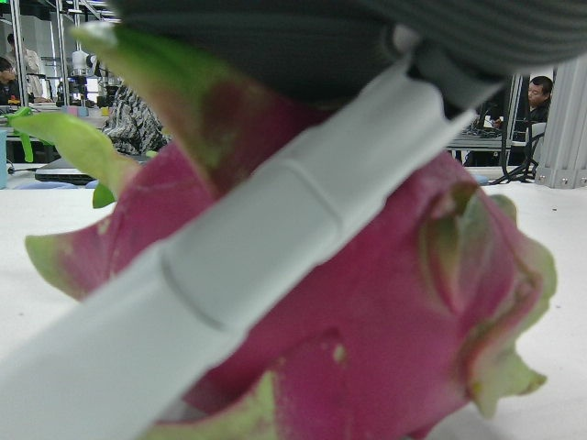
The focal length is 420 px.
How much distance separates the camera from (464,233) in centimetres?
9.0

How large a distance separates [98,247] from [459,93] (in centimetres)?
8.9

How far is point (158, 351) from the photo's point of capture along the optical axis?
0.197ft

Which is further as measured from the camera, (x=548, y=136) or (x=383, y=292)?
(x=548, y=136)

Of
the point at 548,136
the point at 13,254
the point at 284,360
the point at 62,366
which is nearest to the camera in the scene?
the point at 62,366

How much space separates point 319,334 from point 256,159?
37 mm

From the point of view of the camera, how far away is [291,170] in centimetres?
6.6

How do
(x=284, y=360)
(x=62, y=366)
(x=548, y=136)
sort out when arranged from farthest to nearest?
(x=548, y=136), (x=284, y=360), (x=62, y=366)

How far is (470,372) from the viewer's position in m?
0.096

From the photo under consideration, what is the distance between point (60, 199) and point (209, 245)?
1.273 ft

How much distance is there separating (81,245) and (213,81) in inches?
2.41

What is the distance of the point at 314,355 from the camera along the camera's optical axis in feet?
0.280

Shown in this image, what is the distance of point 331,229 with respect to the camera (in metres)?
0.067

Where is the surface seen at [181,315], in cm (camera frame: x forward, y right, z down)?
(6.0, -1.6, 1.4)

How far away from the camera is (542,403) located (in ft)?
0.492

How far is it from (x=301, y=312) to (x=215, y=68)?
51 mm

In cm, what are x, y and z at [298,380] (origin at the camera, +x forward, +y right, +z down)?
(8.4, 0.1, 3.2)

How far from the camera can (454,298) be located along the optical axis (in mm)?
90

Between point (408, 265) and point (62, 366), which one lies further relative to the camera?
point (408, 265)

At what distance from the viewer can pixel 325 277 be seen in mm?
86

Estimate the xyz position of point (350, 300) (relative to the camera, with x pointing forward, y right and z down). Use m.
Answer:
(0.087, 0.011, 0.017)

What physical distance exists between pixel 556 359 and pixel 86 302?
187 millimetres

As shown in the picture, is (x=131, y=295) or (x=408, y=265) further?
(x=408, y=265)
